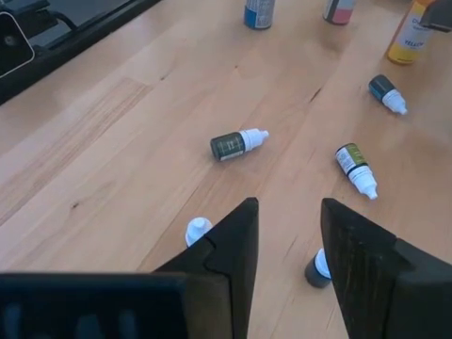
lateral correction for the orange bottle seen at <411, 36>:
right
hand lateral shift for the small bottle seen at <348, 155>:
6.0 cm right
forward gap from the jaw tips along the gripper's axis to the orange bottle seen at <411, 36>:
26.1 cm
gripper line to the orange bottle seen at <411, 36>, vertical (wrist cam):
7.6 cm up
